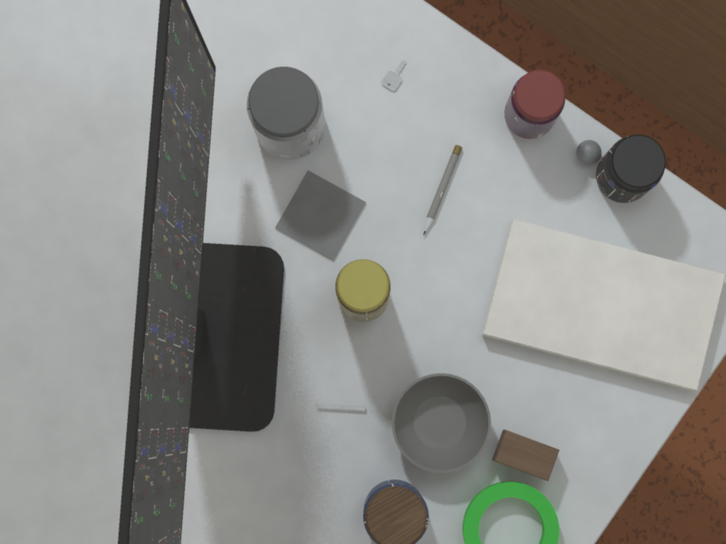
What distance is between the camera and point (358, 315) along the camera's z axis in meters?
1.619

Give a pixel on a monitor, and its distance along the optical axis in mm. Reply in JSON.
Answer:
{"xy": [173, 299], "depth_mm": 1379}

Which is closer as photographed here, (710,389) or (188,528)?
(188,528)

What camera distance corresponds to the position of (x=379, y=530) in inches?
61.94

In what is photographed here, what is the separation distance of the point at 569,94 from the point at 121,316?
1.072 meters

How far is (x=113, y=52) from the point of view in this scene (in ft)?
5.768

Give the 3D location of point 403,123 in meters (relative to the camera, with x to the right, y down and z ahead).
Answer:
(0.049, -0.179, 1.747)

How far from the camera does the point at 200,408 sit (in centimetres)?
170.4

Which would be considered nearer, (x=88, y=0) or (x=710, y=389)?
(x=88, y=0)

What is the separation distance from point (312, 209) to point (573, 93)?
910 millimetres

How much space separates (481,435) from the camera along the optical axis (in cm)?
168.4

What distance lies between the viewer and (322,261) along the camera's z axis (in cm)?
173.1

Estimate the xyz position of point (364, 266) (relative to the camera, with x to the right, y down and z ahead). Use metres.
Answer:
(0.001, -0.006, 1.581)

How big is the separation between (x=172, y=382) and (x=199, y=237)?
0.660ft

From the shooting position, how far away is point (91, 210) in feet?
5.705

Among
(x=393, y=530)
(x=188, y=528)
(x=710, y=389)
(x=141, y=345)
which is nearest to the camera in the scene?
(x=141, y=345)

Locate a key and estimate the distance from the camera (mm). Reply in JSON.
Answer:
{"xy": [393, 78], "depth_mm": 1750}

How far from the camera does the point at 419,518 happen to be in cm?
157.4

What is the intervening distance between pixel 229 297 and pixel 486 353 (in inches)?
12.30
